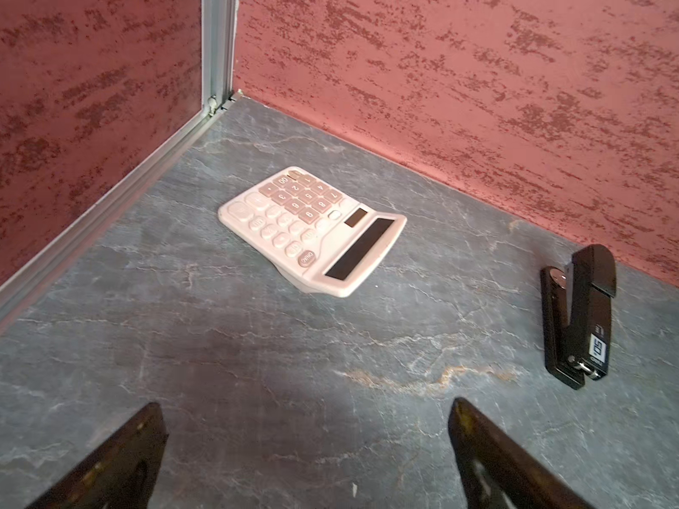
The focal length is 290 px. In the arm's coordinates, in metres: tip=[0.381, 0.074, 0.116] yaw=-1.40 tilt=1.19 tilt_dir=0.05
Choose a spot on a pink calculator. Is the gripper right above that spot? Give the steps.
Pink calculator: pixel (311, 229)
Where the gripper would land: (258, 458)
Error right in the picture ≈ 0.026 m
Error up in the picture ≈ 0.159 m
Picture right, in the arm's axes = (cos(yaw), sin(yaw)) = (cos(-1.40), sin(-1.40)) = (0.170, -0.985)
Picture up, in the arm's axes = (-sin(yaw), cos(yaw)) = (0.985, 0.170)
Move = error right · picture right + error up · picture up = 0.026 · (0.170, -0.985) + 0.159 · (0.985, 0.170) = (0.161, 0.001) m
Goal = tip + move = (0.381, 0.074) + (0.161, 0.001) = (0.542, 0.075) m
Length of the move = √(0.161² + 0.001²) = 0.161 m
Lined up (within 0.02 m)? 0.161 ≥ 0.02, so no
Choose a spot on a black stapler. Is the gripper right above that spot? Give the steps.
Black stapler: pixel (579, 317)
Where the gripper would land: (258, 458)
Error right in the picture ≈ 0.293 m
Error up in the picture ≈ 0.110 m
Picture right, in the arm's axes = (cos(yaw), sin(yaw)) = (cos(-1.40), sin(-1.40)) = (0.170, -0.985)
Picture up, in the arm's axes = (-sin(yaw), cos(yaw)) = (0.985, 0.170)
Move = error right · picture right + error up · picture up = 0.293 · (0.170, -0.985) + 0.110 · (0.985, 0.170) = (0.158, -0.270) m
Goal = tip + move = (0.381, 0.074) + (0.158, -0.270) = (0.539, -0.196) m
Length of the move = √(0.158² + (-0.270)²) = 0.313 m
Lined up (within 0.02 m)? 0.313 ≥ 0.02, so no
